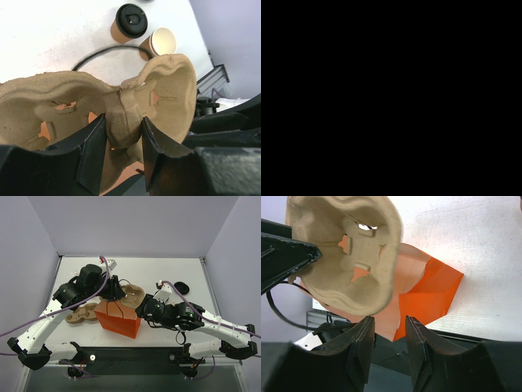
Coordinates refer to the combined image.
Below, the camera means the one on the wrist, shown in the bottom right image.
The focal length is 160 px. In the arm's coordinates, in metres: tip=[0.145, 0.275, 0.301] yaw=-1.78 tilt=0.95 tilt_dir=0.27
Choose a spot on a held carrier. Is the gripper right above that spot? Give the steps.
Held carrier: pixel (342, 249)
Where the gripper would land: (448, 297)
Gap right in the picture: about -0.055 m
Gap up in the picture: about 0.064 m
Picture right, in the arm's axes = (cos(yaw), sin(yaw)) = (cos(-1.78), sin(-1.78)) = (-0.208, -0.978)
Picture up, in the arm's axes = (-sin(yaw), cos(yaw)) = (0.978, -0.208)
Move = gap right * picture right + gap up * picture up = -0.055 * (-0.208, -0.978) + 0.064 * (0.978, -0.208) = (0.074, 0.040) m
Target = tip + move = (0.145, 0.275) + (0.074, 0.040) = (0.219, 0.315) m
Length of the move = sqrt(0.074^2 + 0.040^2) = 0.084 m
Lined up (within 0.02 m)? 0.084 >= 0.02, so no
